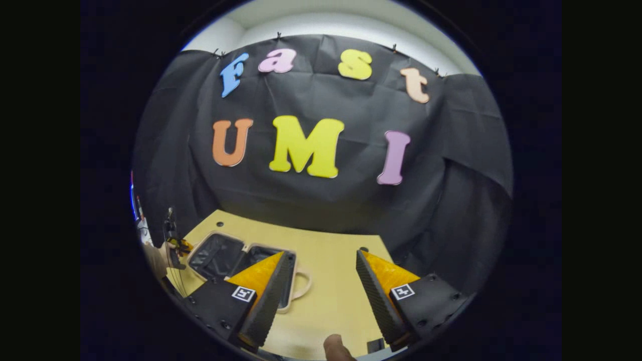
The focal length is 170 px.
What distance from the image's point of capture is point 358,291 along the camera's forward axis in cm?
53.8

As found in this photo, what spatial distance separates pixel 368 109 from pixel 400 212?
0.65 metres

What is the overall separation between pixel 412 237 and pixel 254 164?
3.493 feet

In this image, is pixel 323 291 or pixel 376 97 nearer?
pixel 323 291

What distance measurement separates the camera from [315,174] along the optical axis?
79.2 cm

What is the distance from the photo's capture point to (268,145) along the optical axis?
0.79 m

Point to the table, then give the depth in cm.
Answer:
[331, 281], 58.9 cm

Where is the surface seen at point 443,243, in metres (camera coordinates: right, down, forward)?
(0.782, 0.338, 0.764)

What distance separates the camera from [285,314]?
0.40m

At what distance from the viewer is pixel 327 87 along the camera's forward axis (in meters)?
0.66

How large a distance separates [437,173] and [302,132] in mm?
809

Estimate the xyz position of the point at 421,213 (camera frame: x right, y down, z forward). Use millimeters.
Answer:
(618, 123, 836)

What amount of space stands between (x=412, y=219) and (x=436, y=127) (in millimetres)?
656

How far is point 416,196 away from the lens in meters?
0.82

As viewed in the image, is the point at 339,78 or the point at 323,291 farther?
the point at 339,78

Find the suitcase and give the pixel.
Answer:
(221,253)

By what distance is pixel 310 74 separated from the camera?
644 millimetres

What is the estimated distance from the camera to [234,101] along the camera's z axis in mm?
725

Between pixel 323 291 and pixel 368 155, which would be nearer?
pixel 323 291
